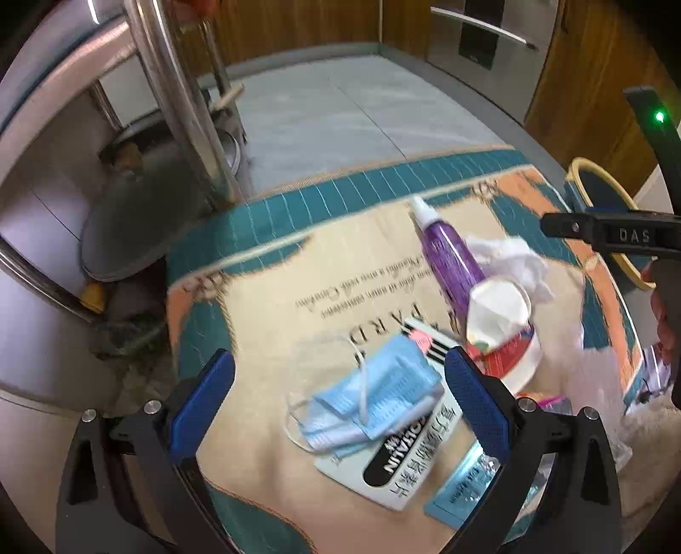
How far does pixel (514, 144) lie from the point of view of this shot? 25.8 inches.
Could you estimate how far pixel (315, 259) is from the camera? 9.1 inches.
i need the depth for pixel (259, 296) 8.5 inches.
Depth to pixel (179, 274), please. 8.9 inches.
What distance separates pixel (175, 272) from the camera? 9.0 inches.
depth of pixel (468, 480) 5.2 inches.
